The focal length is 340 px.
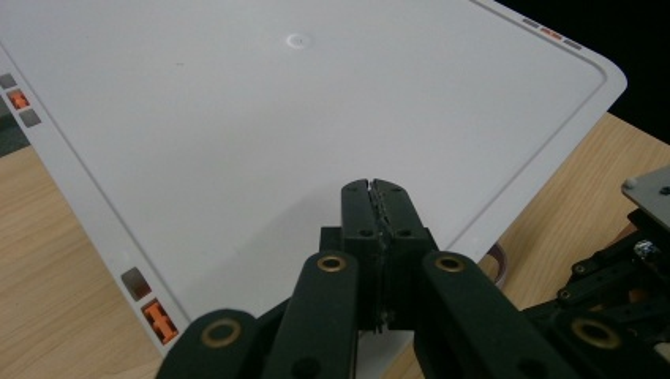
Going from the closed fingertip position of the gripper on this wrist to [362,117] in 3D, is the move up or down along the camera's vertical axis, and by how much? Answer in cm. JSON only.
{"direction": "up", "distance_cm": 3.8}

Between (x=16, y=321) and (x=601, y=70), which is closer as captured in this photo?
(x=601, y=70)

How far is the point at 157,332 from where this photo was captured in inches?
3.52

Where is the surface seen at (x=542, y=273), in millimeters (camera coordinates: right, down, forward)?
(182, 74, 299)

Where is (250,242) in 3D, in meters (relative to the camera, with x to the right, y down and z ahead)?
(-0.027, 0.017, 0.108)

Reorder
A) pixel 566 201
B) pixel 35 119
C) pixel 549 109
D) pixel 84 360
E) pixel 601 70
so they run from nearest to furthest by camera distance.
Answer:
pixel 35 119, pixel 549 109, pixel 601 70, pixel 84 360, pixel 566 201

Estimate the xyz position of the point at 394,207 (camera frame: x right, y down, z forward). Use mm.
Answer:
(15, 5, 88)

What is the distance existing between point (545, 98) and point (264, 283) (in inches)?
6.11

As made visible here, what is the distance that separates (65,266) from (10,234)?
0.058 meters

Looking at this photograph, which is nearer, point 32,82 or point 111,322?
point 32,82

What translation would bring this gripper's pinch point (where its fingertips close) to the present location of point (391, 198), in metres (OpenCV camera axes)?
(0.006, -0.005, -0.020)

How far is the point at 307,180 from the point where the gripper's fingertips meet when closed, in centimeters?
2.5

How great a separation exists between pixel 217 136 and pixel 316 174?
42 millimetres

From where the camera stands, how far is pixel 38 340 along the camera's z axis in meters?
0.233

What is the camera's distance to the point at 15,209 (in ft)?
0.941

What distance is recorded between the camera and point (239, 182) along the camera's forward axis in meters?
0.121

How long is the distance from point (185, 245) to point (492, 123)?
0.434ft

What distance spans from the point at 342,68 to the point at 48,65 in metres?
0.128

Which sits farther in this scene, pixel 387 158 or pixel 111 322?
pixel 111 322

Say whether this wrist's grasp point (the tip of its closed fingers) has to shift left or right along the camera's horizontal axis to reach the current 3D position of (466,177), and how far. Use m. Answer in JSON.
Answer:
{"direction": "right", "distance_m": 0.041}

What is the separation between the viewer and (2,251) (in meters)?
0.266

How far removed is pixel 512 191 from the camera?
0.126m

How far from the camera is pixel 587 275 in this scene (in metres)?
0.234

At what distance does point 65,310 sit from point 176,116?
207 millimetres

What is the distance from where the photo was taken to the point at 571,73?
0.584 feet

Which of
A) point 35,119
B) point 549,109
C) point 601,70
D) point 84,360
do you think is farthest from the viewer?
point 84,360

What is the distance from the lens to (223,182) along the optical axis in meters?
0.120
